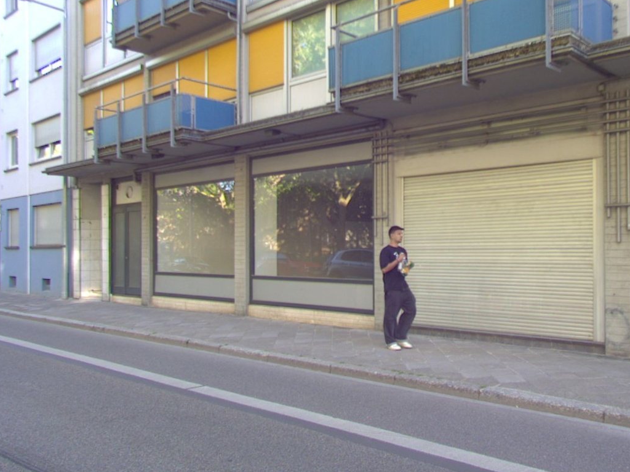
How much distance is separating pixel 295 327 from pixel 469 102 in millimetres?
5170

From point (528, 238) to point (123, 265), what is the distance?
11.9 m

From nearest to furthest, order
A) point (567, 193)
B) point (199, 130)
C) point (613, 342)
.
point (613, 342) < point (567, 193) < point (199, 130)

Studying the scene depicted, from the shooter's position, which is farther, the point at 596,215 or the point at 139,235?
the point at 139,235

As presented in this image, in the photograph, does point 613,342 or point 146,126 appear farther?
point 146,126

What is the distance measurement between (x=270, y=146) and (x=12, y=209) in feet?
47.9

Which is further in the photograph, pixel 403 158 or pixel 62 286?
pixel 62 286

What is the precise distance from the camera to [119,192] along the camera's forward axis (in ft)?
57.6

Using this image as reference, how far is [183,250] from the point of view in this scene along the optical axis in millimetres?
16790

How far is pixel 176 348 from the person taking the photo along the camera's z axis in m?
10.8

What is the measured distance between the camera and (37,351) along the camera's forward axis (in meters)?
10.3

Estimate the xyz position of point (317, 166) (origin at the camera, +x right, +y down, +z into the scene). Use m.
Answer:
(0.07, -1.29, 11.86)

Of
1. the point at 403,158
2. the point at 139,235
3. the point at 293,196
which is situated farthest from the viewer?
the point at 293,196

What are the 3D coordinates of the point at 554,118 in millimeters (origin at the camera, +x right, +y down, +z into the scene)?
(3297, -1575, 8240)

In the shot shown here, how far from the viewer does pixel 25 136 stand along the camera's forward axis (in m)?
22.2

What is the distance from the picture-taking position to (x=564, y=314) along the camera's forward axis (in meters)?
8.25

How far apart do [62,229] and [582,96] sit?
16.6 meters

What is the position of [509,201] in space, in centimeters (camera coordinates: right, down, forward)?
(288, -49, 888)

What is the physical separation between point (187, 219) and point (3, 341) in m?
6.11

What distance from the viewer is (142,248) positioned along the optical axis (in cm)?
1634

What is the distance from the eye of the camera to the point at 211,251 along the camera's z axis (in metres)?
17.4

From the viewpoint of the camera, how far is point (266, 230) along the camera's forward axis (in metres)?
13.6

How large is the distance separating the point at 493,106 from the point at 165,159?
8.68 meters
